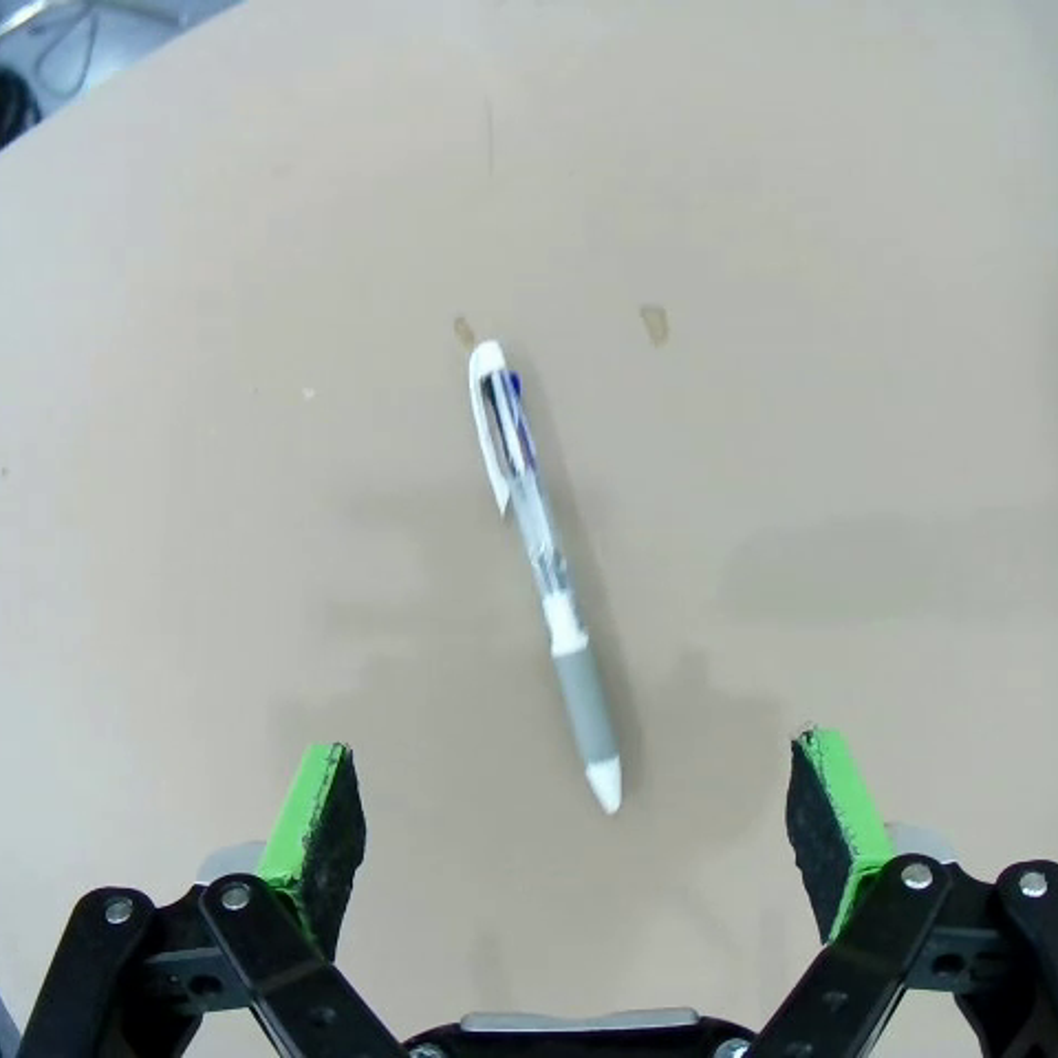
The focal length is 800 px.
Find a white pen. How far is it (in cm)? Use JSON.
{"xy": [536, 530], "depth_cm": 22.9}
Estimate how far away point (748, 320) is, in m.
0.229
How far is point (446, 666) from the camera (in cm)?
24.0
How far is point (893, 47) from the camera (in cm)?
22.2
